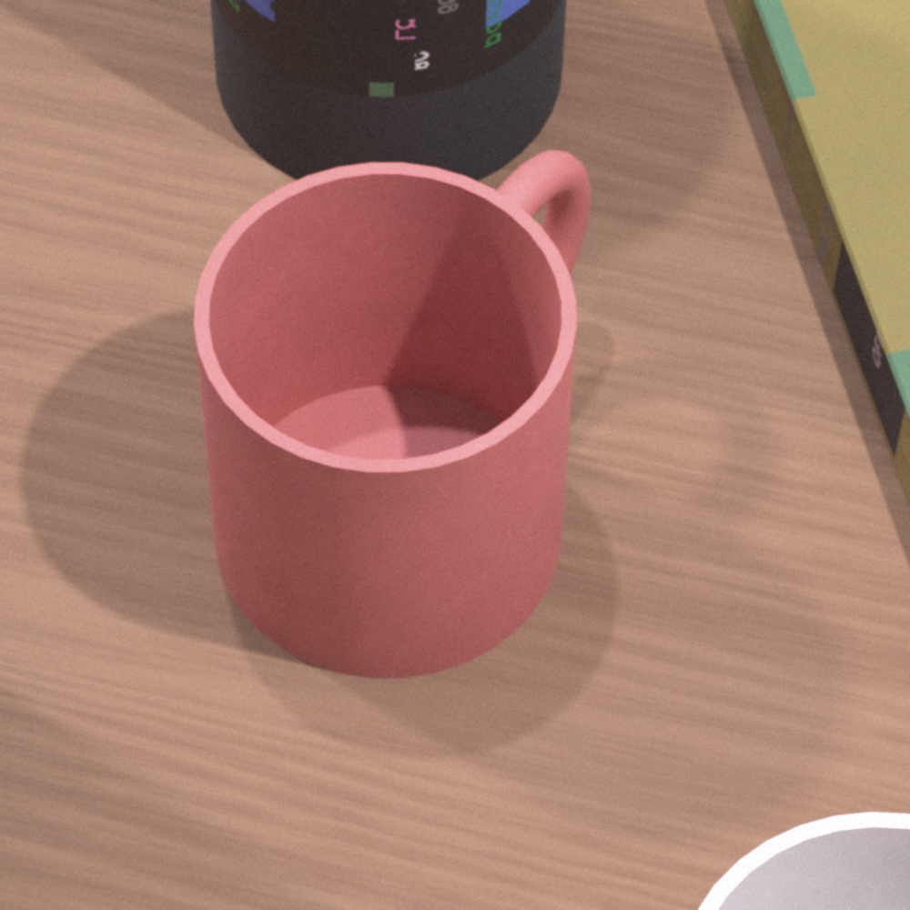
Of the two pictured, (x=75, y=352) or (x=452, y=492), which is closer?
(x=452, y=492)

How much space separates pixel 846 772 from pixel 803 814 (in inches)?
0.57

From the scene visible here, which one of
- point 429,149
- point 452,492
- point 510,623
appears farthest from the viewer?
point 429,149

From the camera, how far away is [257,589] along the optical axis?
29.21 inches

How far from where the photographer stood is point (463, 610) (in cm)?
73.4

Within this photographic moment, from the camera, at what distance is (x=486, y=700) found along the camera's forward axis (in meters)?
0.748

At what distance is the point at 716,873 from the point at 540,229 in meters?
0.144

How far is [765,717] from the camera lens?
0.747 m

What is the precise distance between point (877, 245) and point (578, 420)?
8.1 cm

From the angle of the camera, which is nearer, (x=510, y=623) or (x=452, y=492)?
(x=452, y=492)

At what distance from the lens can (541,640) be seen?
757 mm

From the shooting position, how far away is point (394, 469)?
68.1 centimetres

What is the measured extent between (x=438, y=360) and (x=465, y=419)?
1.6 centimetres

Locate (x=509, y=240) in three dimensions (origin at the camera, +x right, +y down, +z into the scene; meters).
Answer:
(0.012, -0.046, 0.725)

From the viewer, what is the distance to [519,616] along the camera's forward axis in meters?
0.755

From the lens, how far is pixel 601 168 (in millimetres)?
832

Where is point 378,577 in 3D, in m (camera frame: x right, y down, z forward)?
(-0.016, 0.026, 0.715)

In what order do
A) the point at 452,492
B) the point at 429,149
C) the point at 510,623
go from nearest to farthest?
the point at 452,492, the point at 510,623, the point at 429,149

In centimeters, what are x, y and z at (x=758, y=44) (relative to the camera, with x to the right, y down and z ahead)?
(7.5, -10.2, 83.5)

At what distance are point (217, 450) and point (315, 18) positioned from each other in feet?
0.386

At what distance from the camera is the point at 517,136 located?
2.713ft

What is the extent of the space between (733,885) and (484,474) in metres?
0.110

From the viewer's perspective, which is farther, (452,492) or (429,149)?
(429,149)
